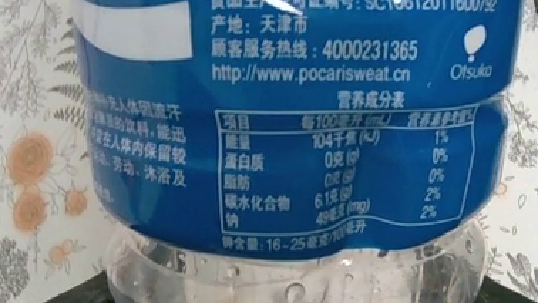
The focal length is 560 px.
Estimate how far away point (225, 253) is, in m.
0.065
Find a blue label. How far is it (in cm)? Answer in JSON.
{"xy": [295, 10], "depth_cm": 5.4}
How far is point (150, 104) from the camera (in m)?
0.060
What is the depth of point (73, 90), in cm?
42.6
